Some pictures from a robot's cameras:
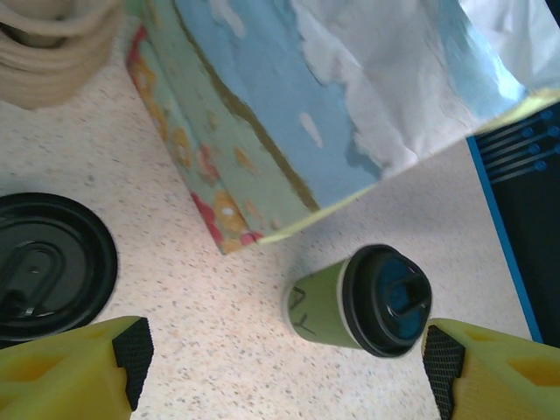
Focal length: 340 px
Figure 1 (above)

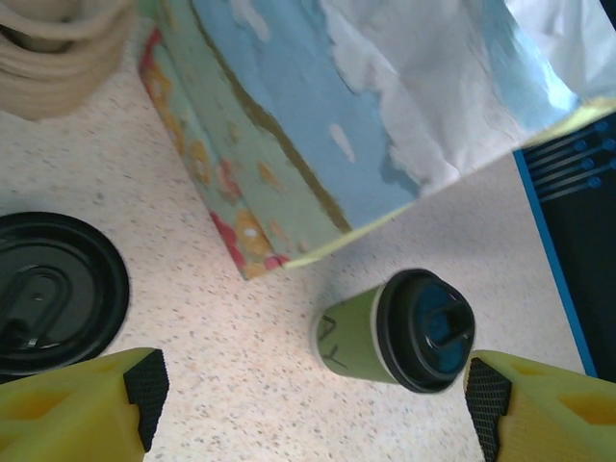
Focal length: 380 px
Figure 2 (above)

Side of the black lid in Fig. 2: right.
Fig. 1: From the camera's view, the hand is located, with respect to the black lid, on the left.
